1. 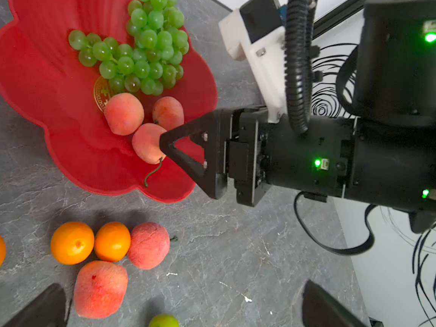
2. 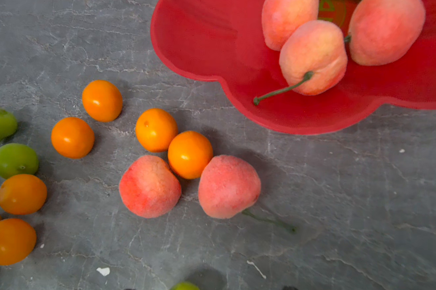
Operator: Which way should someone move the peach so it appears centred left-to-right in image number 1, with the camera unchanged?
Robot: right
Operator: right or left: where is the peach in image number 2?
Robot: left
